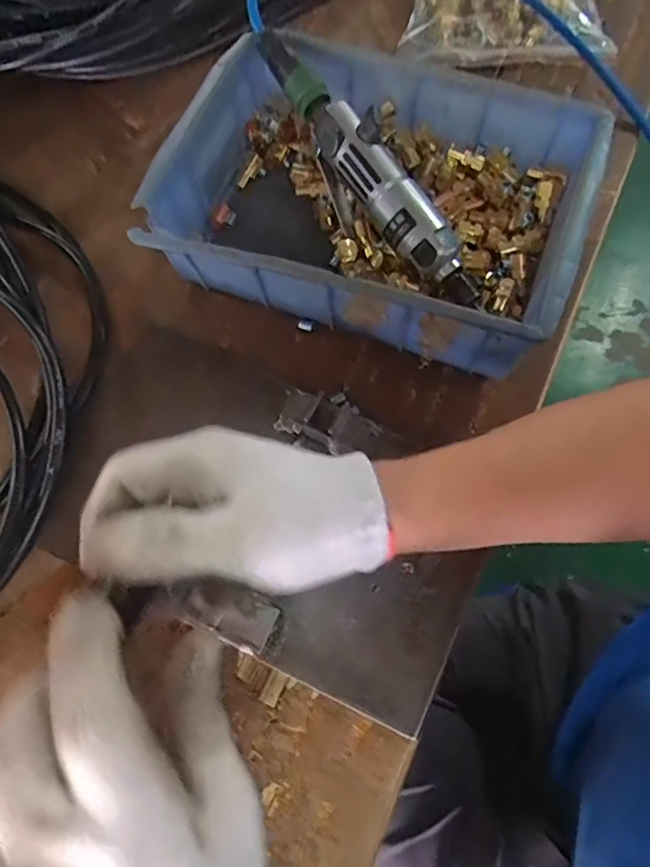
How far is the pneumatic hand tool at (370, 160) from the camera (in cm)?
41.4
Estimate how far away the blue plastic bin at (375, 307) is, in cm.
42.5
